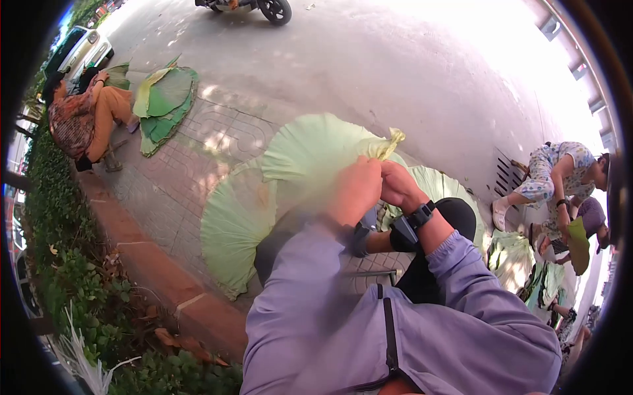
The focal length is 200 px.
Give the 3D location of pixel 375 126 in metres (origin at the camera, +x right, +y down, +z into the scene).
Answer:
(0.327, -0.390, 1.009)

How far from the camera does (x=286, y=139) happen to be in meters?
0.933

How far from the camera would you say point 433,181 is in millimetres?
843

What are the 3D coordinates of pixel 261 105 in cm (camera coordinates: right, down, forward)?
(-27.6, -49.2, 96.3)

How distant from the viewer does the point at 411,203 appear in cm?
39.1

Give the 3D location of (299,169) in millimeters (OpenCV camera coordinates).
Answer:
(-68, -132, 913)

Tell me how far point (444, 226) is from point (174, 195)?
1.162 m

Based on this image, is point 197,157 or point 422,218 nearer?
point 422,218

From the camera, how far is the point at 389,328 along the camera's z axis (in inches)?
10.64

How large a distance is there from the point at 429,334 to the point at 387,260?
0.667m

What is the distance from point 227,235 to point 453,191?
3.610 ft

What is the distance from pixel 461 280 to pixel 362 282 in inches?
23.22

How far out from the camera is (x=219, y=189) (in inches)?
35.02

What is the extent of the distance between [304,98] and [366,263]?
35.92 inches

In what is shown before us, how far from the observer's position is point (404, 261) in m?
0.842

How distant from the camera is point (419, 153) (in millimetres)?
1009

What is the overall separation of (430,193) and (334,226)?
27.30 inches

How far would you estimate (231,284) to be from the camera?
0.831 meters

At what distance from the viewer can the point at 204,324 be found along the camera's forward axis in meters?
0.564
